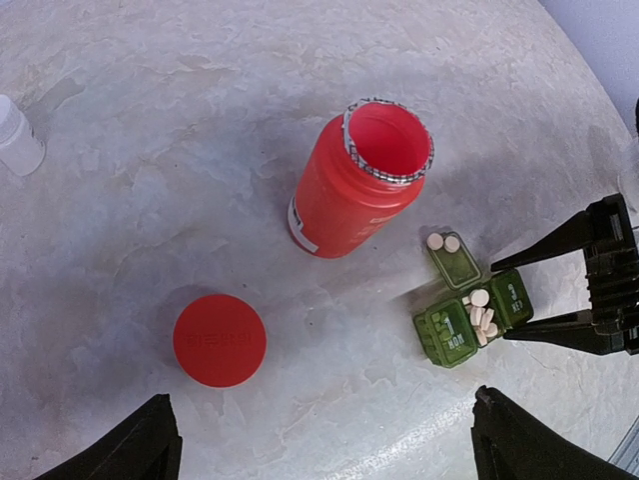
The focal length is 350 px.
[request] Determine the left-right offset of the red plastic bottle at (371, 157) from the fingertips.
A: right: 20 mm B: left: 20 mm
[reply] A: right: 20 mm
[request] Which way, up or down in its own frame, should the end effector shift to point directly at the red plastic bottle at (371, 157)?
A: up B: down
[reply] A: up
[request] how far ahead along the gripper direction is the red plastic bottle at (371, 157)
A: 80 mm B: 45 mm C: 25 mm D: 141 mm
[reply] A: 80 mm
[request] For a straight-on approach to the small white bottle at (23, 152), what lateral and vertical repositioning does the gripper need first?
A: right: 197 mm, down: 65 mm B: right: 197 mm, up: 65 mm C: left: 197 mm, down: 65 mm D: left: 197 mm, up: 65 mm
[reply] D: left: 197 mm, up: 65 mm
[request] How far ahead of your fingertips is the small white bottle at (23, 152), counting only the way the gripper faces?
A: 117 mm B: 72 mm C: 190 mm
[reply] A: 117 mm
